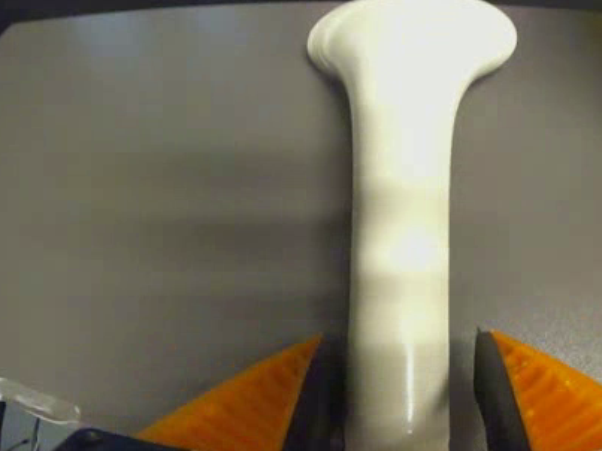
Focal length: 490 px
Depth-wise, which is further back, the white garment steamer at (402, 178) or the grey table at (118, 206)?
grey table

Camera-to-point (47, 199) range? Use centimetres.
23.1

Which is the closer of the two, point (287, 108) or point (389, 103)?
point (389, 103)

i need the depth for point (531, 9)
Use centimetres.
25.4

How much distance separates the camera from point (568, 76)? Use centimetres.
22.1

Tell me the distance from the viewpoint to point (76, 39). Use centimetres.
30.7

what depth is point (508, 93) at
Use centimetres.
22.2

